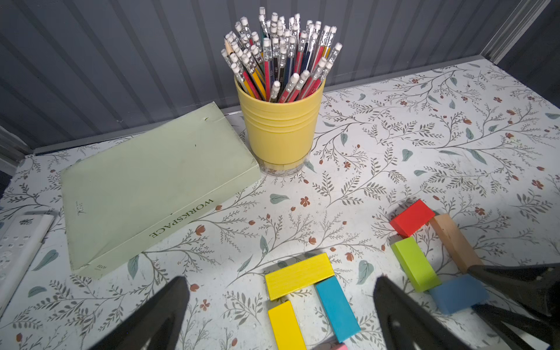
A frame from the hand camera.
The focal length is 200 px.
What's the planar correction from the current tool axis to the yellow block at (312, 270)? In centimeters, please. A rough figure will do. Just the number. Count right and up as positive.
+4, -14
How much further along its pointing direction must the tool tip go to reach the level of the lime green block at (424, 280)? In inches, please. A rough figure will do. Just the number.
4
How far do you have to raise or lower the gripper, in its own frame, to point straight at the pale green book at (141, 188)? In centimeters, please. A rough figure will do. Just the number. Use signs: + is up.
-7
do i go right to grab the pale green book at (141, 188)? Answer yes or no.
no
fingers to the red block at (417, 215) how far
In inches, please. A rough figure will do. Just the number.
11
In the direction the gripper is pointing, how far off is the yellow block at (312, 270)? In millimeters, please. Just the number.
117
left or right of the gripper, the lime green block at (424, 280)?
right
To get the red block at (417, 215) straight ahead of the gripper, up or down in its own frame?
down
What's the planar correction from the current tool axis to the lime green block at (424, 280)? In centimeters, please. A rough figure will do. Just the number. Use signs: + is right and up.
+19, -14
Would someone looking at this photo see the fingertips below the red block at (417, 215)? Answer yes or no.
yes
